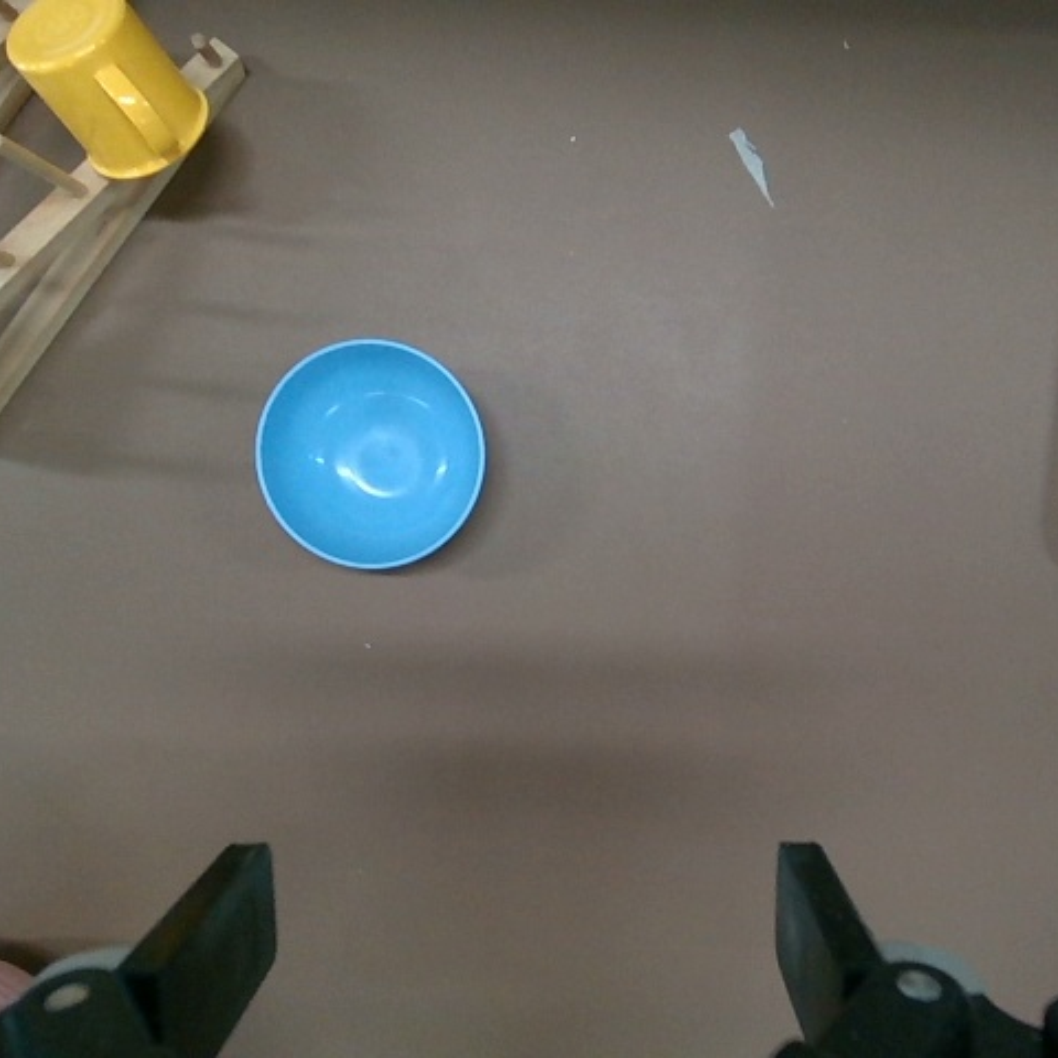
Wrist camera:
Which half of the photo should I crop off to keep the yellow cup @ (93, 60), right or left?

right

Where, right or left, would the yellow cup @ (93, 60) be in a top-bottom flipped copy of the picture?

left

